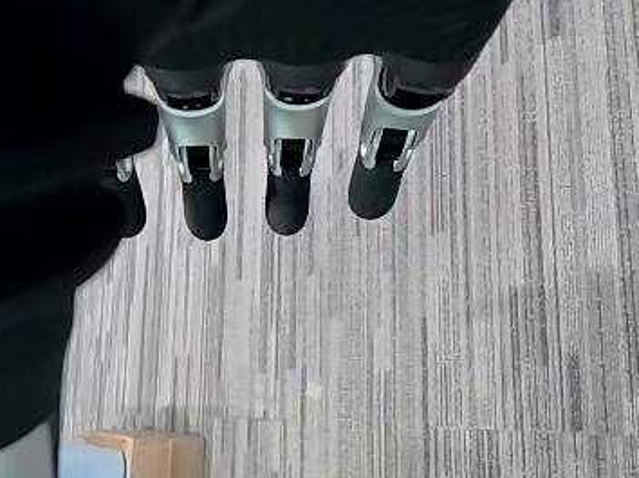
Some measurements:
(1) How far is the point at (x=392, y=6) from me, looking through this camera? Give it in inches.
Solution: About 3.2 inches from the camera.
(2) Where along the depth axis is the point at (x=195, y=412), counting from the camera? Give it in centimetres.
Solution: Maybe 98.6 centimetres.
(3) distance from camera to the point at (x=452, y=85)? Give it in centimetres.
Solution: It's 12.0 centimetres away.
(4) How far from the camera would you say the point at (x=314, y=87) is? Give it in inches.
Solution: Maybe 5.0 inches.
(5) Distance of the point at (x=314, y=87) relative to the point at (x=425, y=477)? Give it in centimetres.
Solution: Around 62.6 centimetres.
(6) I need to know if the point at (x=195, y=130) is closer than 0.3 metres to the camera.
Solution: Yes.
